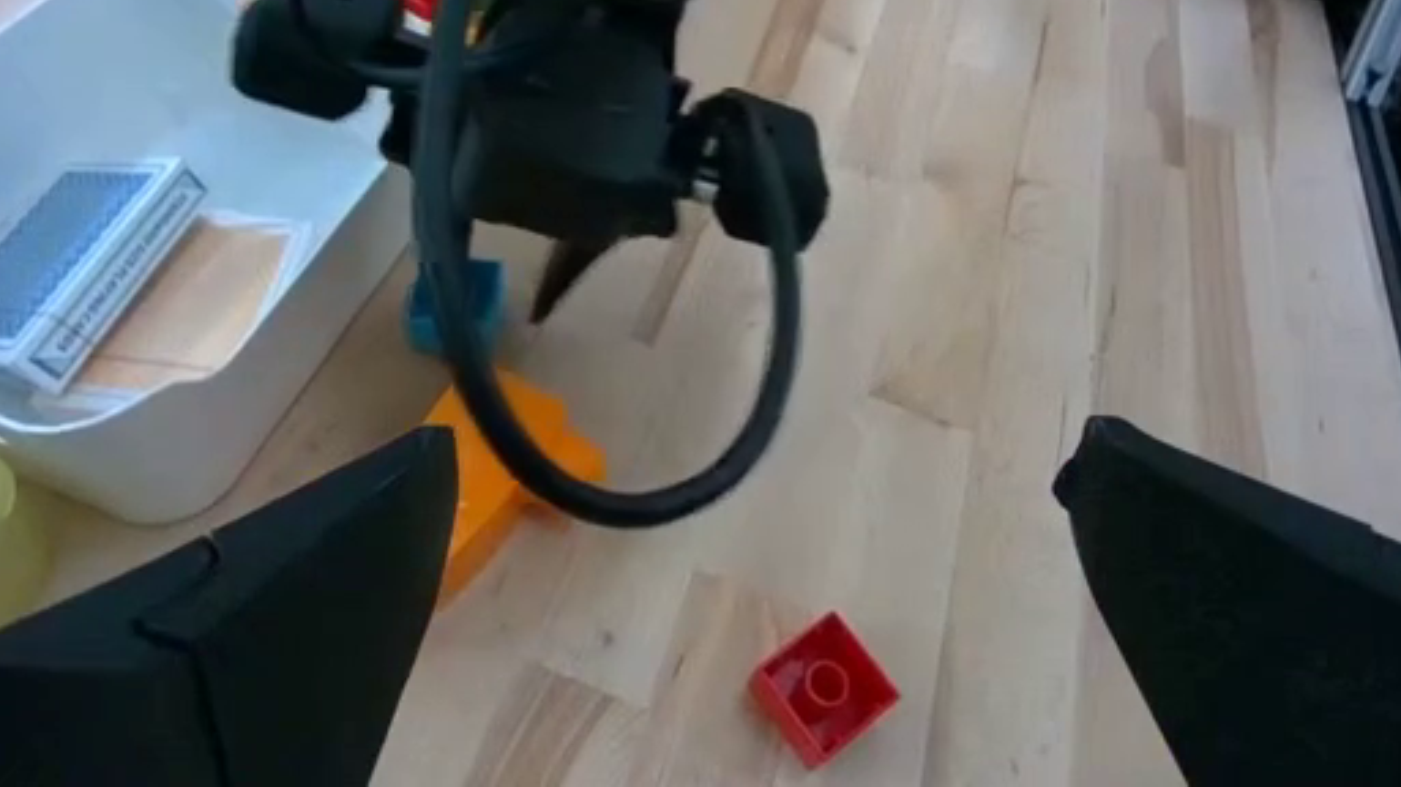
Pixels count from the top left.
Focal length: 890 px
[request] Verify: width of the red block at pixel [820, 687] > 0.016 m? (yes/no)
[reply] Yes
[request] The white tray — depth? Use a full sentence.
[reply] The white tray has a depth from the camera of 0.344 m.
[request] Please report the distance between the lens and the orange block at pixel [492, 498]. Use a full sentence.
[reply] The depth of the orange block at pixel [492, 498] is 0.279 m.
